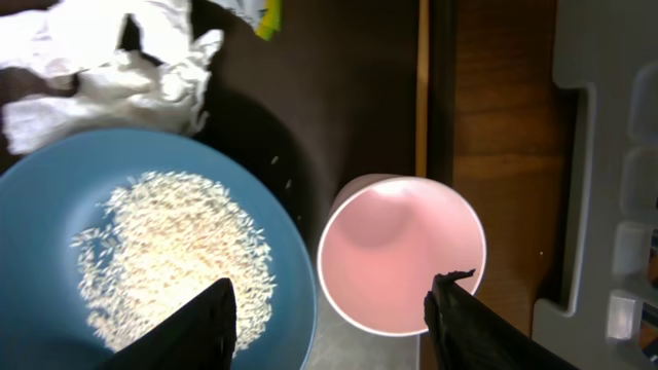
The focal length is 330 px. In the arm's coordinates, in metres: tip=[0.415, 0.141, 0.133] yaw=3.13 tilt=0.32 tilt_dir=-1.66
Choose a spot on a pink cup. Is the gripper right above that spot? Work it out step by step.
Pink cup: pixel (400, 255)
Going straight down, the gripper lands at: (321, 210)
Gap right in the image ≈ 0.050 m
Gap up in the image ≈ -0.024 m
Image right, in the arm's axes = (cos(yaw), sin(yaw)) = (cos(3.13), sin(3.13)) = (-1.000, 0.012)
Image up, in the arm's axes = (-sin(yaw), cos(yaw)) = (-0.012, -1.000)
Move = gap right * image right + gap up * image up = 0.050 * (-1.000, 0.012) + (-0.024) * (-0.012, -1.000) = (-0.050, 0.025) m
Goal = tip + move = (0.415, 0.141) + (-0.050, 0.025) = (0.365, 0.166) m
Length of the move = sqrt((-0.050)^2 + 0.025^2) = 0.056 m
Lined up (within 0.02 m)? 0.056 >= 0.02, so no
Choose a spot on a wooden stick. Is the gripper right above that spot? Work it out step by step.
Wooden stick: pixel (422, 83)
Going straight down, the gripper lands at: (321, 210)
Gap right in the image ≈ 0.066 m
Gap up in the image ≈ 0.087 m
Image right, in the arm's axes = (cos(yaw), sin(yaw)) = (cos(3.13), sin(3.13)) = (-1.000, 0.012)
Image up, in the arm's axes = (-sin(yaw), cos(yaw)) = (-0.012, -1.000)
Move = gap right * image right + gap up * image up = 0.066 * (-1.000, 0.012) + 0.087 * (-0.012, -1.000) = (-0.067, -0.086) m
Goal = tip + move = (0.415, 0.141) + (-0.067, -0.086) = (0.348, 0.055) m
Length of the move = sqrt((-0.067)^2 + (-0.086)^2) = 0.109 m
Lined up (within 0.02 m)? 0.109 >= 0.02, so no
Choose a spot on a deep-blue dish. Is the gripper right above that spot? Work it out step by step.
Deep-blue dish: pixel (53, 205)
Going straight down, the gripper lands at: (321, 210)
Gap right in the image ≈ -0.168 m
Gap up in the image ≈ 0.007 m
Image right, in the arm's axes = (cos(yaw), sin(yaw)) = (cos(3.13), sin(3.13)) = (-1.000, 0.012)
Image up, in the arm's axes = (-sin(yaw), cos(yaw)) = (-0.012, -1.000)
Move = gap right * image right + gap up * image up = -0.168 * (-1.000, 0.012) + 0.007 * (-0.012, -1.000) = (0.168, -0.009) m
Goal = tip + move = (0.415, 0.141) + (0.168, -0.009) = (0.583, 0.132) m
Length of the move = sqrt(0.168^2 + (-0.009)^2) = 0.168 m
Lined up (within 0.02 m)? 0.168 >= 0.02, so no
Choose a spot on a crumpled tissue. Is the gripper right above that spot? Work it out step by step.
Crumpled tissue: pixel (103, 76)
Going straight down, the gripper lands at: (321, 210)
Gap right in the image ≈ -0.128 m
Gap up in the image ≈ 0.084 m
Image right, in the arm's axes = (cos(yaw), sin(yaw)) = (cos(3.13), sin(3.13)) = (-1.000, 0.012)
Image up, in the arm's axes = (-sin(yaw), cos(yaw)) = (-0.012, -1.000)
Move = gap right * image right + gap up * image up = -0.128 * (-1.000, 0.012) + 0.084 * (-0.012, -1.000) = (0.127, -0.086) m
Goal = tip + move = (0.415, 0.141) + (0.127, -0.086) = (0.542, 0.055) m
Length of the move = sqrt(0.127^2 + (-0.086)^2) = 0.153 m
Lined up (within 0.02 m)? 0.153 >= 0.02, so no
